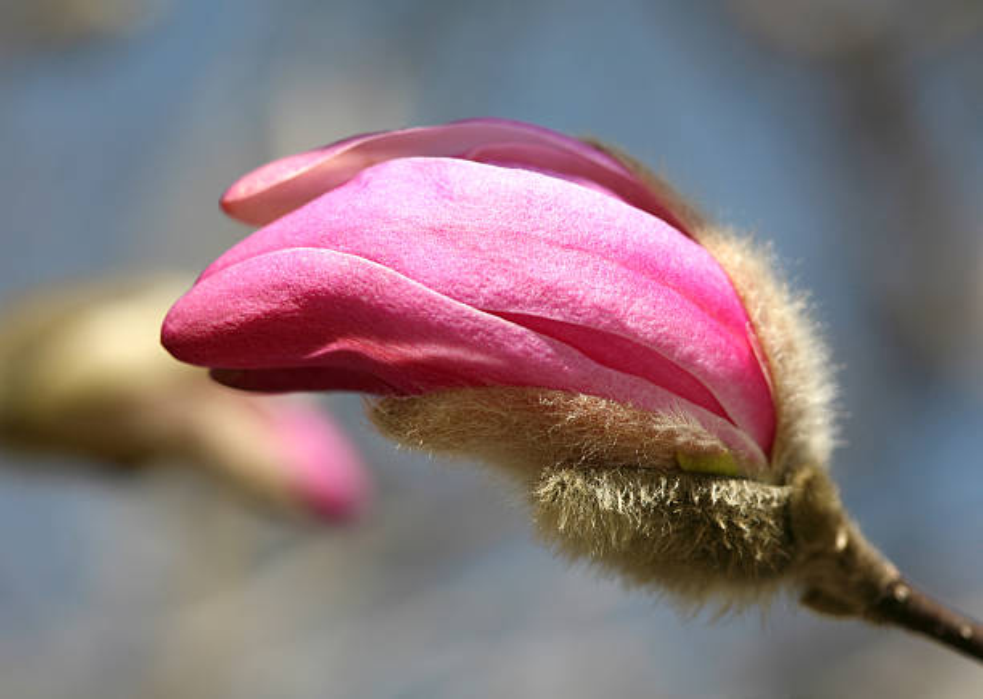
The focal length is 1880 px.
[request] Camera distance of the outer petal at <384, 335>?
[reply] I'd say 129 mm.
